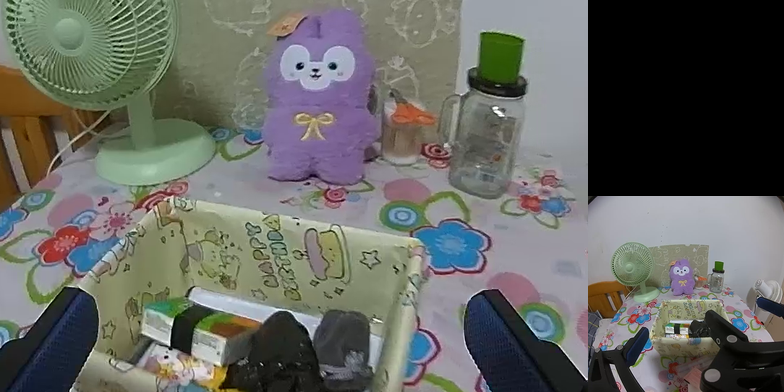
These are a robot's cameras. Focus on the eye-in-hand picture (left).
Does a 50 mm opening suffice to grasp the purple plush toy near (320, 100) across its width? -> no
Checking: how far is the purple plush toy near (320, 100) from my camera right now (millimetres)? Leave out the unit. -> 509
